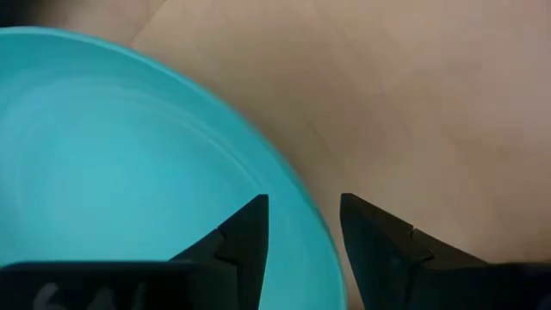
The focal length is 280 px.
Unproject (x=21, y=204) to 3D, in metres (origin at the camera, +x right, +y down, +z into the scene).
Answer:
(-0.160, 0.031, 0.173)

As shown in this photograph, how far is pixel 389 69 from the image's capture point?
11.1 cm

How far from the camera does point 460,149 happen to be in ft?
0.384

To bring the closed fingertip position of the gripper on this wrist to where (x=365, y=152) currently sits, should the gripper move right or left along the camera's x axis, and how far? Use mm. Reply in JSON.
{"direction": "right", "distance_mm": 30}

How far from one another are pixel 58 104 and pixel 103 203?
60 millimetres

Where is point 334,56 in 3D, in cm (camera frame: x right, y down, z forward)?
(2.4, -4.0, 11.3)

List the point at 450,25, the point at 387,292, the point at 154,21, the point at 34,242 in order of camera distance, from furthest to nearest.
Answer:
1. the point at 34,242
2. the point at 154,21
3. the point at 450,25
4. the point at 387,292

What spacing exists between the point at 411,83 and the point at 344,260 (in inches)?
3.61

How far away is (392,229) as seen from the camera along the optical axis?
0.074m

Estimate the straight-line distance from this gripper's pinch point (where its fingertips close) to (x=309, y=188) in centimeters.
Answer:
3.4

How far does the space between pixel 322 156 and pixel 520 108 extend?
0.079 metres

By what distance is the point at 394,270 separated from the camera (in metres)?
0.067

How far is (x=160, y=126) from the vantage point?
0.136 metres

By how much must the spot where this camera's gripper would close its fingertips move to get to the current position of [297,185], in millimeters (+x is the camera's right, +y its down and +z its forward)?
(-1, -4, 25)

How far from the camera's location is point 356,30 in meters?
0.108

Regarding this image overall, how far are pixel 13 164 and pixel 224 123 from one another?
13.4 centimetres

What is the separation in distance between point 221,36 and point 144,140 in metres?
0.065

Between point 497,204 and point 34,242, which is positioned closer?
point 497,204

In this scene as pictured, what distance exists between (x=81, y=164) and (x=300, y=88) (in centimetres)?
12.9

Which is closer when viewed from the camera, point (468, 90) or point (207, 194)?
point (468, 90)

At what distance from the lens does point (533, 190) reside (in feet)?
0.386

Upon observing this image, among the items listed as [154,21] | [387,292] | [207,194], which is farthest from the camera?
[207,194]

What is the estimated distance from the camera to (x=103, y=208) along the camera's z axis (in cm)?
16.5

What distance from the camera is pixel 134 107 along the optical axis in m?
0.134

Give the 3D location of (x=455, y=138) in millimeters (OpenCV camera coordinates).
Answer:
(74, -7, 116)

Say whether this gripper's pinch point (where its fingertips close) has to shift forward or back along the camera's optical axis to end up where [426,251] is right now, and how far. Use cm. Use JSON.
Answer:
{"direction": "back", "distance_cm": 4.7}

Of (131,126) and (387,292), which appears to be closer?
(387,292)
